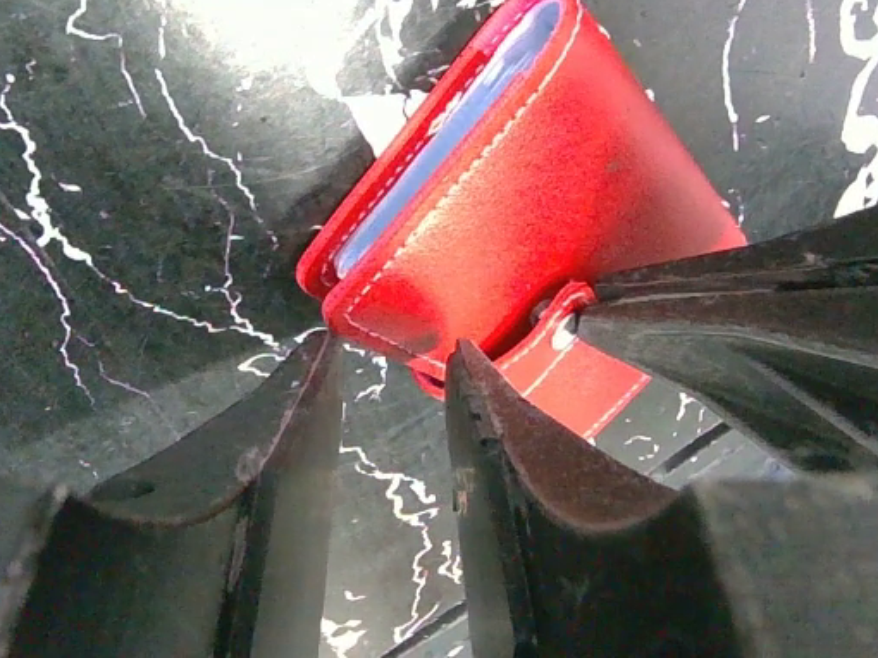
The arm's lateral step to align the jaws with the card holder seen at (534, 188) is 28 mm to the right.
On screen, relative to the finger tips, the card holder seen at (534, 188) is higher.
